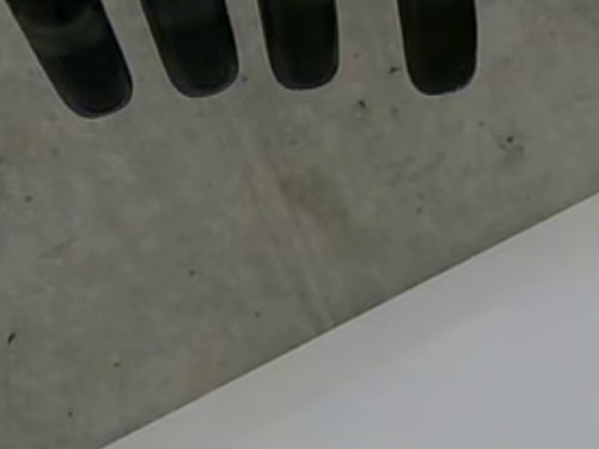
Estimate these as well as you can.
From this vantage point, how far off is the surface at (411, 196), in centimeters? Leave out the unit. 71.0
How far do you reckon the surface at (83, 354) is from the surface at (5, 296), in centimeters? Leave out the unit. 6.5
Is the surface at (5, 296) or the surface at (482, 131) the nearer one? surface at (5, 296)
The surface at (422, 139) and the surface at (498, 287): distance, in centimeters? Leave out the unit. 16.6
distance from the surface at (482, 131) to the surface at (411, 196), in centimeters? Leave out the unit. 8.7
In this picture, how far from the camera is the surface at (83, 354), in centimeters? Leave out the unit. 64.4
As seen in the photo, which lies farther from the camera: the surface at (422, 139) or the surface at (498, 287)? surface at (422, 139)
